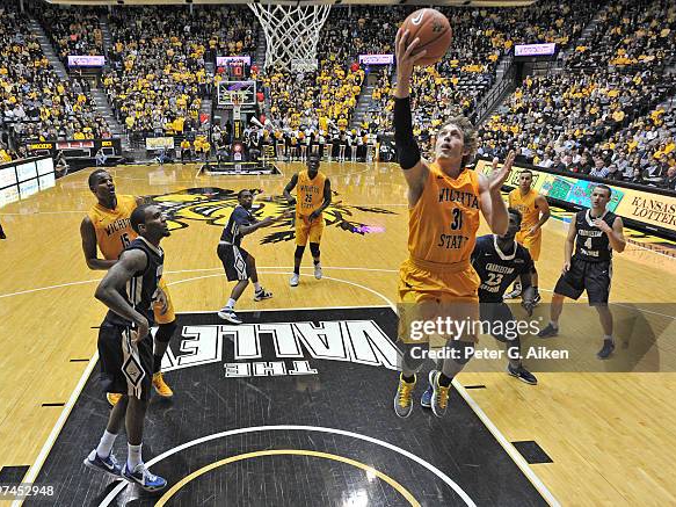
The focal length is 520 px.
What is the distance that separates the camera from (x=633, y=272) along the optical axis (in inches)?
345

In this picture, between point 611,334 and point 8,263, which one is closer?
point 611,334

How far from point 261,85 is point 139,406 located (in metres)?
26.9

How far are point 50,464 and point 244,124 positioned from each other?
23.5 meters

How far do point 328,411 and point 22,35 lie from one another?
32323 mm

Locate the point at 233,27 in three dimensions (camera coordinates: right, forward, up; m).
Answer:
(-6.55, 32.62, 14.19)

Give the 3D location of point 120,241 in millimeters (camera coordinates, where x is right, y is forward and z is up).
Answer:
(-1924, 4575, 102)

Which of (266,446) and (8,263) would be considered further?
(8,263)

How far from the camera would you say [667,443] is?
412 centimetres

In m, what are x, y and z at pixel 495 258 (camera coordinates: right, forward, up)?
(1.39, 4.60, -0.04)

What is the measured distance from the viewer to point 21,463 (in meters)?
3.70

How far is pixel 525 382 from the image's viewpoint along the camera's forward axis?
505cm

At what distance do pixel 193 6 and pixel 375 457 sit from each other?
117 feet

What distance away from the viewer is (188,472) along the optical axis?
11.9 feet

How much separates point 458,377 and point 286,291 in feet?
9.97

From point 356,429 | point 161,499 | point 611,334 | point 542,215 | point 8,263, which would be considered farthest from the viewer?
point 8,263

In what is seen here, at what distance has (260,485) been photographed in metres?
3.54

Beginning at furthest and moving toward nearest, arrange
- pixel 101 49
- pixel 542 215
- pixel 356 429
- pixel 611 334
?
1. pixel 101 49
2. pixel 542 215
3. pixel 611 334
4. pixel 356 429

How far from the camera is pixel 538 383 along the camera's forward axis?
505 cm

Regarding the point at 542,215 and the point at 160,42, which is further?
the point at 160,42

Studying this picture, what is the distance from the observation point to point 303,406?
449cm

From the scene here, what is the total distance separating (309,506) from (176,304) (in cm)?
408

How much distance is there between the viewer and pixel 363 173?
20933 mm
